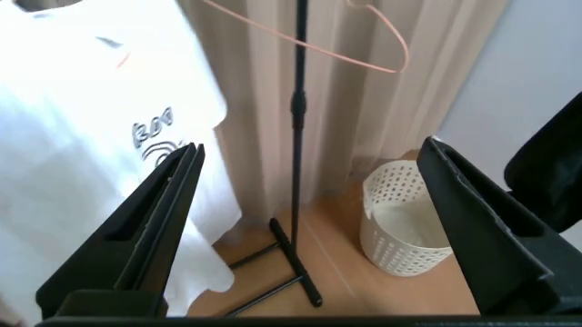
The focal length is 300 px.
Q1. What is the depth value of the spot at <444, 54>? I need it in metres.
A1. The depth is 1.119m.

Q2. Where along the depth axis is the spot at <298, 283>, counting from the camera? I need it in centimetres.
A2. The depth is 116.8cm.

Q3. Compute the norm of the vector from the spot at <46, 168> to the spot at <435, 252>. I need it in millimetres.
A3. My estimate is 999mm.

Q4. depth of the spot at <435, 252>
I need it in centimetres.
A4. I'd estimate 94.2cm.

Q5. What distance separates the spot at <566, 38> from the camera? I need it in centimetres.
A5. Looks like 95.3cm.

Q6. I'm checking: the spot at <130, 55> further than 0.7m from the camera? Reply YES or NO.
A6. NO

